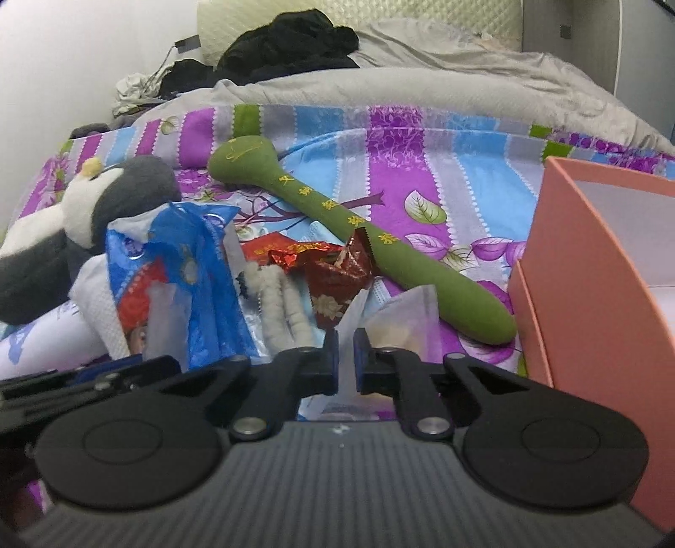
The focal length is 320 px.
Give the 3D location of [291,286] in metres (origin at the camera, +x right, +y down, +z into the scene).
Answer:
(-0.036, 0.017, 0.226)

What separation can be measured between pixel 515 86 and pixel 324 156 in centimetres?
36.3

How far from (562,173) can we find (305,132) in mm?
385

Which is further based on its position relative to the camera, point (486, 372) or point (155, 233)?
point (155, 233)

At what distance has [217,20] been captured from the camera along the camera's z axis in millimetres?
1265

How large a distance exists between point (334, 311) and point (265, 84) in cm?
59.7

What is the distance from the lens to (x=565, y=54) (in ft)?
3.983

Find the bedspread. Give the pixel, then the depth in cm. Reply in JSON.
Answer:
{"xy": [464, 168], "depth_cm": 36.3}

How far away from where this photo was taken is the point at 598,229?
0.345ft

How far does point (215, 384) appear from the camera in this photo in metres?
0.077

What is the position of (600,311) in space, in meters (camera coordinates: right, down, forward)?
(0.114, 0.021, 0.102)

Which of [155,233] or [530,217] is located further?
[530,217]

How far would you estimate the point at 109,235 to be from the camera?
7.07 inches

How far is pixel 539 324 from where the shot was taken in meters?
0.169

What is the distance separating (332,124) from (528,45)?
1.713m

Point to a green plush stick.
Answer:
(379, 249)

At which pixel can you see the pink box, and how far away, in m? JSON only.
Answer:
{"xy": [598, 295], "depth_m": 0.104}

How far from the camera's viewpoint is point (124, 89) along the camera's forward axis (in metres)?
1.187

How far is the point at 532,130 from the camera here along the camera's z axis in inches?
15.44

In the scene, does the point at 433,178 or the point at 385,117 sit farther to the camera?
the point at 385,117
